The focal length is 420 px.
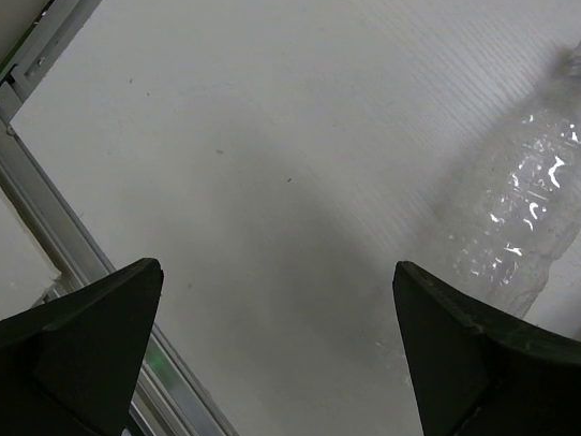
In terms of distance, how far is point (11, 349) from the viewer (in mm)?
72

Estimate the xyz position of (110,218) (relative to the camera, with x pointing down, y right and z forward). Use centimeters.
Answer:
(0.0, -14.5, 33.9)

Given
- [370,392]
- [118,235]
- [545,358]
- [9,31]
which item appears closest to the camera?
[545,358]

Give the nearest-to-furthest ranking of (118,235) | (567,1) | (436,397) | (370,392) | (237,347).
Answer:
(436,397), (567,1), (370,392), (237,347), (118,235)

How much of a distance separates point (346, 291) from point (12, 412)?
0.232 meters

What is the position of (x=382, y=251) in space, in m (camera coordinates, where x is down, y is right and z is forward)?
(0.022, 0.060, 0.277)

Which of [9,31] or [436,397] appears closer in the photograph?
[436,397]

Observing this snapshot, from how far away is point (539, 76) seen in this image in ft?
0.792

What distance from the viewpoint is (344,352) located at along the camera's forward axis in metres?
0.291

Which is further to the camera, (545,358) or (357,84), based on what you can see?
(357,84)

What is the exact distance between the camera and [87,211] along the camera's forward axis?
0.345 m

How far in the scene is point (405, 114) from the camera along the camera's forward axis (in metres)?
0.265

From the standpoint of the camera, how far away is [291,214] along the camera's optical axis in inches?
11.56

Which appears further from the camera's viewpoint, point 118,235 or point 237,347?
point 118,235

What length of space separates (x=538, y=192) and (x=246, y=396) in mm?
245

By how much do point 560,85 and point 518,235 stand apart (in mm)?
89

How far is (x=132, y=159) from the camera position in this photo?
0.328 metres

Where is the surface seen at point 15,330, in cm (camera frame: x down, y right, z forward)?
(2.2, -5.5, 8.3)

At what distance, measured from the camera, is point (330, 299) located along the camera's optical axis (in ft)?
0.954

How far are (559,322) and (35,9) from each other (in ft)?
1.603

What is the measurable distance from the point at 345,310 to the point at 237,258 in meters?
0.086

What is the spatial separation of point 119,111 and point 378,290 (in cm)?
23.8

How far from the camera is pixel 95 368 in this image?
0.336 feet
